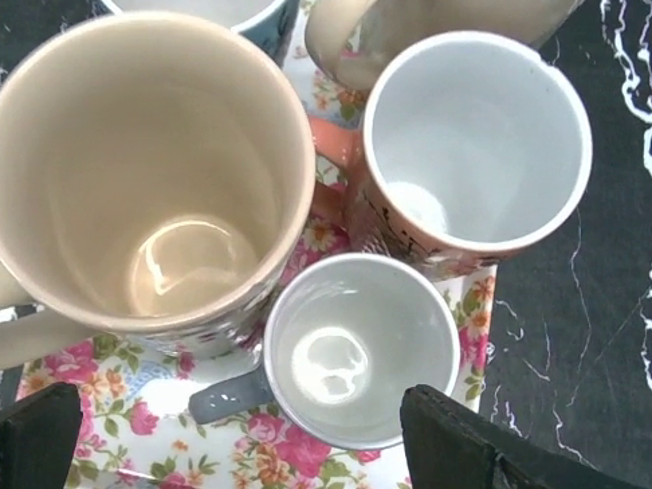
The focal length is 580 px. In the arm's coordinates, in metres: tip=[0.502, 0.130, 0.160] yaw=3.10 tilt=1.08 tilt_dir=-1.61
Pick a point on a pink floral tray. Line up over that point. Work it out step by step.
Pink floral tray: pixel (243, 470)
Going straight down, the gripper lands at: (245, 423)
Error right in the image ≈ 0.000 m
Error up in the image ≈ -0.022 m
Image right, in the arm's axes = (cos(yaw), sin(yaw)) = (cos(3.10), sin(3.10)) = (-0.999, 0.042)
Image up, in the arm's axes = (-sin(yaw), cos(yaw)) = (-0.042, -0.999)
Move = error right · image right + error up · image up = 0.000 · (-0.999, 0.042) + (-0.022) · (-0.042, -0.999) = (0.001, 0.022) m
New position = tip + move = (0.502, 0.130) + (0.001, 0.022) = (0.503, 0.152) m
Length of the move = √(0.001² + 0.022²) = 0.022 m
Already lined up (within 0.02 m)? 0.022 ≥ 0.02, so no
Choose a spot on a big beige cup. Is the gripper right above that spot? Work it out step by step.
Big beige cup: pixel (145, 151)
Going straight down, the gripper lands at: (245, 423)
Error right in the image ≈ -0.034 m
Error up in the image ≈ 0.093 m
Image right, in the arm's axes = (cos(yaw), sin(yaw)) = (cos(3.10), sin(3.10)) = (-0.999, 0.042)
Image up, in the arm's axes = (-sin(yaw), cos(yaw)) = (-0.042, -0.999)
Move = error right · image right + error up · image up = -0.034 · (-0.999, 0.042) + 0.093 · (-0.042, -0.999) = (0.030, -0.094) m
New position = tip + move = (0.502, 0.130) + (0.030, -0.094) = (0.532, 0.036) m
Length of the move = √(0.030² + (-0.094)²) = 0.099 m
Lined up (within 0.02 m)? 0.099 ≥ 0.02, so no
